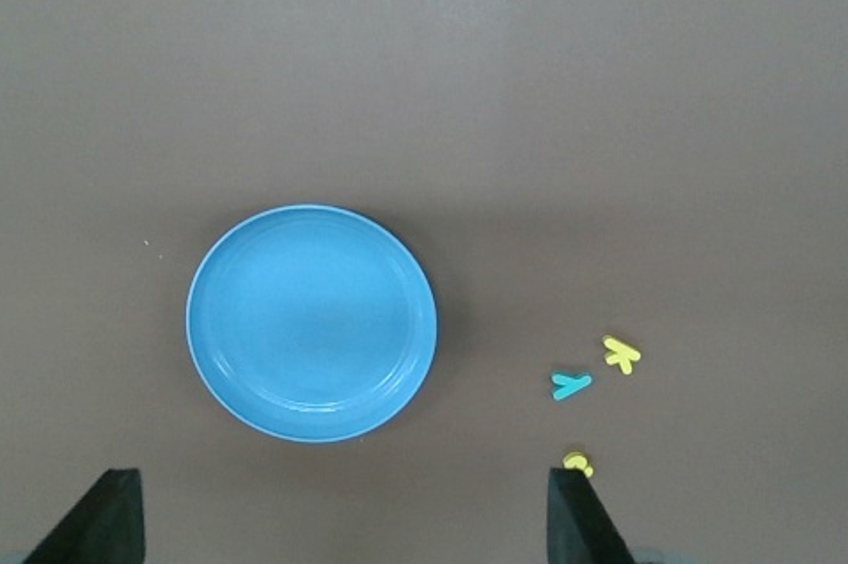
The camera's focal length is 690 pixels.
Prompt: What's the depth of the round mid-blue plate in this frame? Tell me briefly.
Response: It's roughly 55.5 centimetres from the lens.

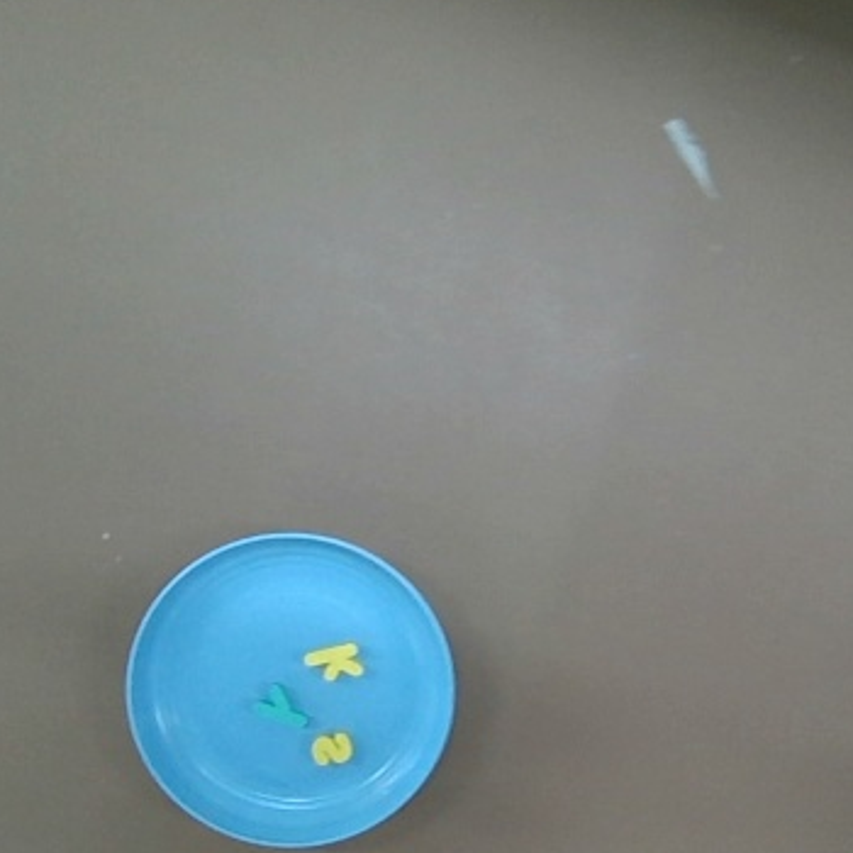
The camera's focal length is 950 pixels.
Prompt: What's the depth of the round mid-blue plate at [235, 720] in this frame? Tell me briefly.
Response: It's roughly 59.3 centimetres from the lens.

